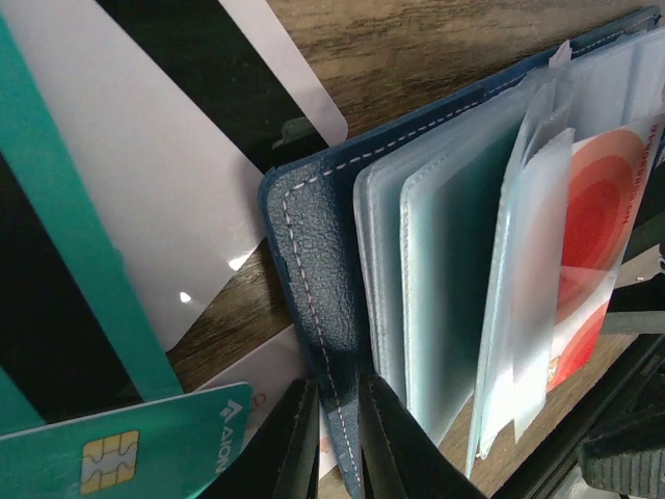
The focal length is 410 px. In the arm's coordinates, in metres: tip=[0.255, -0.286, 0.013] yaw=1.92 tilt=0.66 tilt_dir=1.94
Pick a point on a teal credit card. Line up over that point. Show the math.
Teal credit card: pixel (162, 449)
Going straight down, the gripper lands at: (337, 400)
Gap right in the picture ~ -0.038 m
Gap up in the picture ~ 0.006 m (measured in the arm's xy plane; from this camera angle, the point appears below the landing spot)
Picture right, in the arm's axes = (cos(yaw), sin(yaw)) = (cos(1.92), sin(1.92)) = (-0.342, 0.940)
Picture up, in the arm's axes = (-sin(yaw), cos(yaw)) = (-0.940, -0.342)
Move = gap right * picture right + gap up * picture up = -0.038 * (-0.342, 0.940) + 0.006 * (-0.940, -0.342) = (0.007, -0.038) m
New position = tip + move = (0.255, -0.286) + (0.007, -0.038) = (0.262, -0.324) m
Length of the move = sqrt(0.007**2 + (-0.038)**2) = 0.039 m
Lined up to begin with (within 0.02 m)? 0.039 >= 0.02, so no
